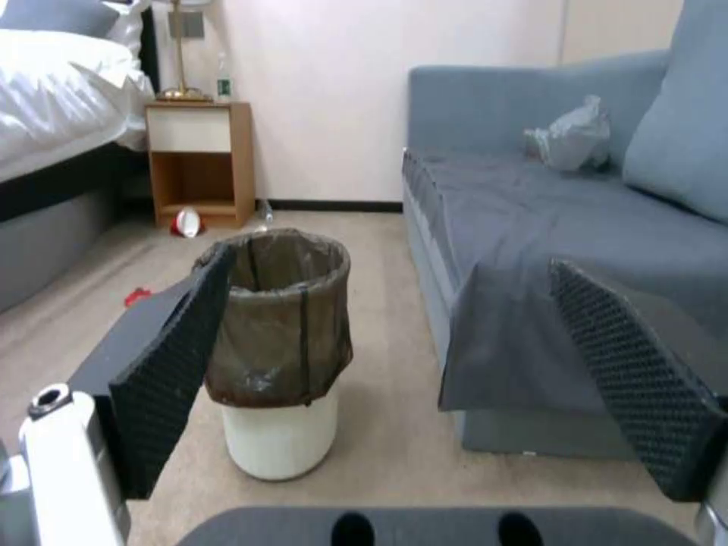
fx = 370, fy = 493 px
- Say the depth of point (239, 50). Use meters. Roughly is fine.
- 1.73 m
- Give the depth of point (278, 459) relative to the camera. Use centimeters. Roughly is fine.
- 55 cm
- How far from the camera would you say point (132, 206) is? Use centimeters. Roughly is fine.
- 187 cm
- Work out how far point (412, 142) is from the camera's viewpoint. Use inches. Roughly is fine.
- 68 in
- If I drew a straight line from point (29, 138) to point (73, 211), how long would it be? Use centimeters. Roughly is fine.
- 32 cm
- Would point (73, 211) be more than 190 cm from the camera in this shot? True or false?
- false
